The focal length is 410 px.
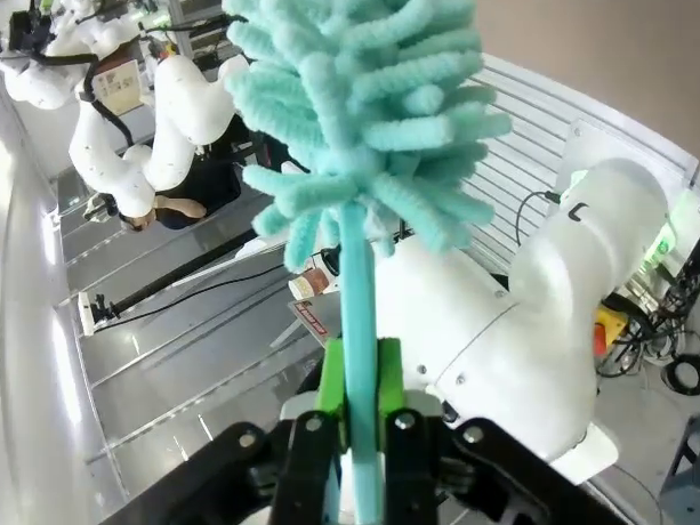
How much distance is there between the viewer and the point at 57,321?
10.605 feet

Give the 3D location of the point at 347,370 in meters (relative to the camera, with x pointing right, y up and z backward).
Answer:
(-0.001, -0.031, -0.115)

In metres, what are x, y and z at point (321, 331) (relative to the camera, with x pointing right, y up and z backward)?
(-0.078, -0.188, -1.109)

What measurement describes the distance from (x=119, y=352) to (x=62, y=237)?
6.975 ft

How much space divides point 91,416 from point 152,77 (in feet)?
8.537

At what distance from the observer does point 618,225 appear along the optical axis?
1.282 feet

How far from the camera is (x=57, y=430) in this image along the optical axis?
2221 millimetres

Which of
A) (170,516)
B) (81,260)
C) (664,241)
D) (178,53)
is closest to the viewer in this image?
(170,516)

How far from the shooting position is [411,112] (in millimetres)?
99

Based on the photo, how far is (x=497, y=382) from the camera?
31.6 centimetres

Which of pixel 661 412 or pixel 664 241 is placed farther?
pixel 661 412

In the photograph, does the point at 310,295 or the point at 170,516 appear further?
the point at 310,295

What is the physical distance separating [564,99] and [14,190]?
5012 mm

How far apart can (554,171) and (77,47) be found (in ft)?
3.039

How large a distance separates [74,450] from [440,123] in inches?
129.47

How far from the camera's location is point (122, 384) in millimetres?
2904

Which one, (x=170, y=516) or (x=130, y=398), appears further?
(x=130, y=398)

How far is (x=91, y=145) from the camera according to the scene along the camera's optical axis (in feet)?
2.742

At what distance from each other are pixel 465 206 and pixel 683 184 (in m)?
0.491

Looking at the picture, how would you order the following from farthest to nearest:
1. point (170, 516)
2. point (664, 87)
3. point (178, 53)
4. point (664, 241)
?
1. point (178, 53)
2. point (664, 241)
3. point (664, 87)
4. point (170, 516)

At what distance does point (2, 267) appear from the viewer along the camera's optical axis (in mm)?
2540

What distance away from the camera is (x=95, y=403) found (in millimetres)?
2720

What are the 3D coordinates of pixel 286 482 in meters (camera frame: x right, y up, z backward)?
(-0.014, -0.049, -0.082)
